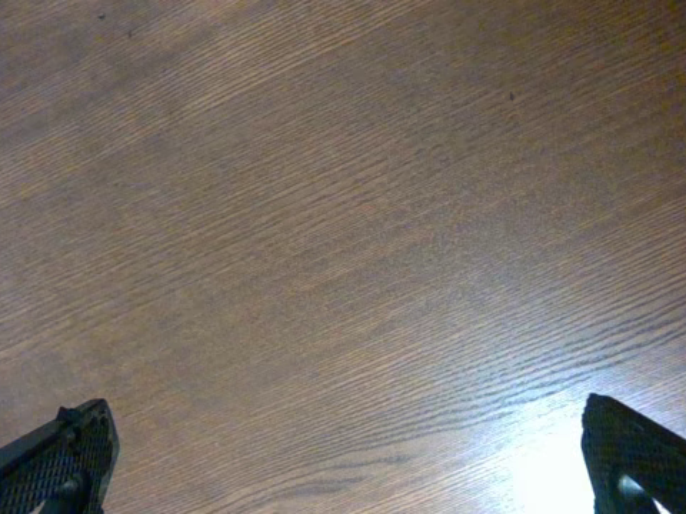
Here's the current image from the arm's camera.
| the surface at <33, 64> ↔ the surface at <35, 487> distance (cm) | 34.1 |
| lens-to-surface at <426, 271> distance (cm) | 31.1 |
| nearer the camera, the surface at <120, 353> or the surface at <35, 487> | surface at <35, 487> |
| the surface at <600, 233> distance from the surface at <426, 271> (cm) | 11.9 |
| d(the surface at <519, 22>, the surface at <569, 72>) (cm) | 4.7 |
| range to the surface at <519, 22> (cm) | 31.0 |
